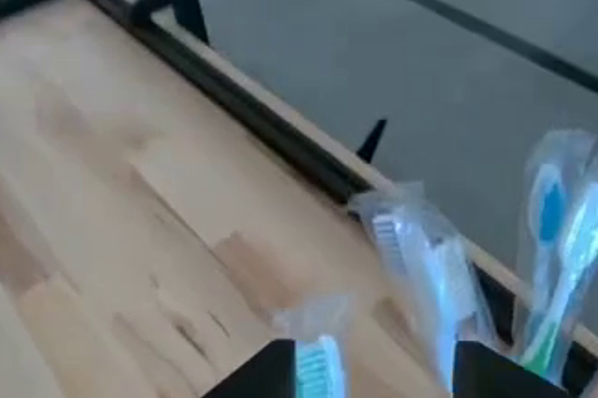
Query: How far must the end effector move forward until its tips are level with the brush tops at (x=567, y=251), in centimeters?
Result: 10.8 cm
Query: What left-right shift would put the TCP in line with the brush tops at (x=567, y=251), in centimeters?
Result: right 7.9 cm
